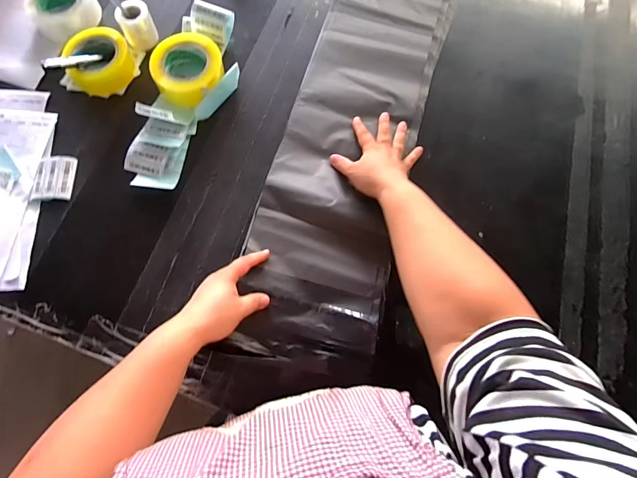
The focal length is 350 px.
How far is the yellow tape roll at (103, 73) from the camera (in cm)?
63.6
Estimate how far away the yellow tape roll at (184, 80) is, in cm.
62.5
